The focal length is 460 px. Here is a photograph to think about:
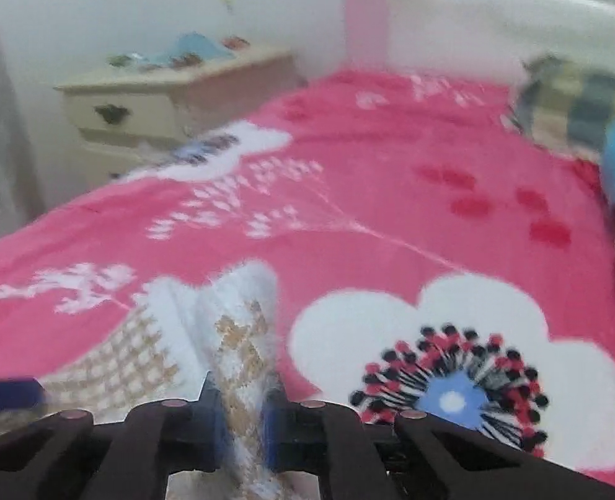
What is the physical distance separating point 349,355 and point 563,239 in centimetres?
23.2

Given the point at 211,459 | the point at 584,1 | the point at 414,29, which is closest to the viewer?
the point at 211,459

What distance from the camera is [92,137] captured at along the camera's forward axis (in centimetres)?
107.2

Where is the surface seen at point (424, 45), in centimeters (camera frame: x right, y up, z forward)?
(23.0, 38.4, 80.6)

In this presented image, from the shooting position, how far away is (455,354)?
27.5 cm

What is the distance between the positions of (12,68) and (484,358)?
1.327m

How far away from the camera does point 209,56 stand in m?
0.950

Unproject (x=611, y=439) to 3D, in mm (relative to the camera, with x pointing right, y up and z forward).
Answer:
(173, -99, 201)

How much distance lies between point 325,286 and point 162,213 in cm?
20.0

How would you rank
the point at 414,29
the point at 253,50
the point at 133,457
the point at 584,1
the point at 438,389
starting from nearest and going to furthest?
the point at 133,457
the point at 438,389
the point at 584,1
the point at 414,29
the point at 253,50

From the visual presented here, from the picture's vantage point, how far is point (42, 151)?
1.181 metres

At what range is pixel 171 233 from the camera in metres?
0.417

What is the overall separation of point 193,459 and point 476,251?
1.077ft

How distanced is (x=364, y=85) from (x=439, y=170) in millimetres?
345

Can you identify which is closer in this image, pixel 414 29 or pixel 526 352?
pixel 526 352

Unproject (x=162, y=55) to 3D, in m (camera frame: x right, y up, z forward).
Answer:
(-0.330, 0.465, 0.998)

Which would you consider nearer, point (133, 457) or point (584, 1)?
point (133, 457)

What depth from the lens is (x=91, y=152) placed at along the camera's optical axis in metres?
1.106

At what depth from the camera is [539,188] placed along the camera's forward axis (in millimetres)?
452

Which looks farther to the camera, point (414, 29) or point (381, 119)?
point (414, 29)

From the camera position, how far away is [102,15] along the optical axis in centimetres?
108.1

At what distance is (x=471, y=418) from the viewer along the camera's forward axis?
23.3 centimetres

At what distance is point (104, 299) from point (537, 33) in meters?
0.771
